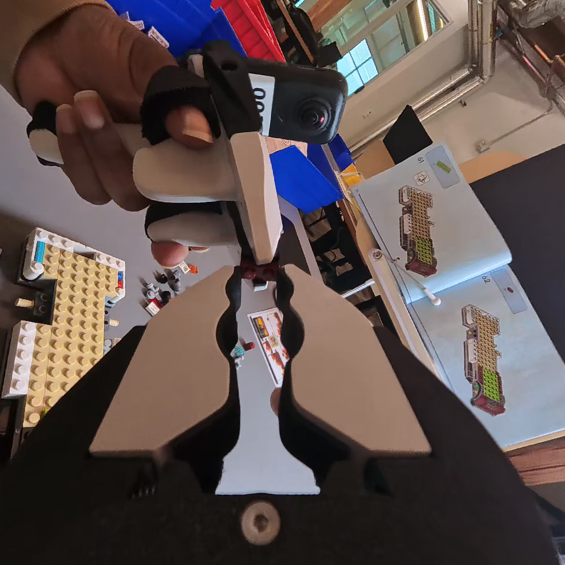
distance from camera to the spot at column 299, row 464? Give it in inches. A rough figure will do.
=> 14 inches
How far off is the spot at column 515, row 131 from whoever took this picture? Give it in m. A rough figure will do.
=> 4.50 meters
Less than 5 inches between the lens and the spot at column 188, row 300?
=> Yes
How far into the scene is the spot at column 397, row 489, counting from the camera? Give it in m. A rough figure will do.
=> 0.06 meters
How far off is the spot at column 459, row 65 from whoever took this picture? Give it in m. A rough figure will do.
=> 5.07 meters
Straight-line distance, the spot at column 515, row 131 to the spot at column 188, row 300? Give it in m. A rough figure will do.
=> 5.65 meters
